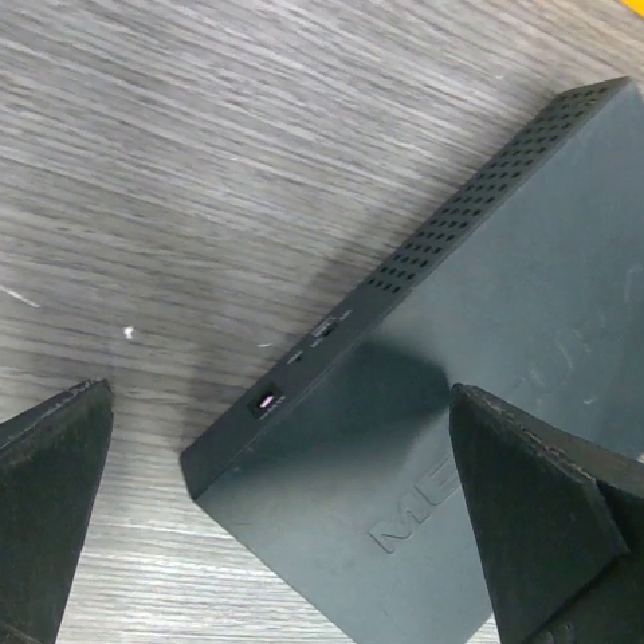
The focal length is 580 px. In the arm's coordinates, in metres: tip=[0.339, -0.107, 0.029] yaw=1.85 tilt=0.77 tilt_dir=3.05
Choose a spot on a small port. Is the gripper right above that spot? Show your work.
Small port: at (267, 401)
Going straight down, the gripper lands at: (278, 395)
Error right in the image ≈ -0.002 m
Error up in the image ≈ -0.001 m
Image right, in the arm's axes = (cos(yaw), sin(yaw)) = (cos(1.85), sin(1.85)) = (-0.276, 0.961)
Image up, in the arm's axes = (-sin(yaw), cos(yaw)) = (-0.961, -0.276)
Move = error right × image right + error up × image up = -0.002 × (-0.276, 0.961) + (-0.001) × (-0.961, -0.276) = (0.002, -0.002) m
Goal = tip + move = (0.339, -0.107) + (0.002, -0.002) = (0.341, -0.109) m
Distance to move = √(0.002² + (-0.002)²) = 0.003 m
Lined up (within 0.02 m)? 0.003 < 0.02, so yes
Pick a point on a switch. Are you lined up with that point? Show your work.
Switch: at (510, 322)
Going straight down, the gripper lands at: (278, 395)
Error right in the image ≈ 0.062 m
Error up in the image ≈ 0.018 m
Image right, in the arm's axes = (cos(yaw), sin(yaw)) = (cos(1.85), sin(1.85)) = (-0.276, 0.961)
Image up, in the arm's axes = (-sin(yaw), cos(yaw)) = (-0.961, -0.276)
Move = error right × image right + error up × image up = 0.062 × (-0.276, 0.961) + 0.018 × (-0.961, -0.276) = (-0.034, 0.055) m
Goal = tip + move = (0.339, -0.107) + (-0.034, 0.055) = (0.305, -0.052) m
Distance to move = √((-0.034)² + 0.055²) = 0.065 m
Lined up (within 0.02 m)? 0.065 ≥ 0.02, so no
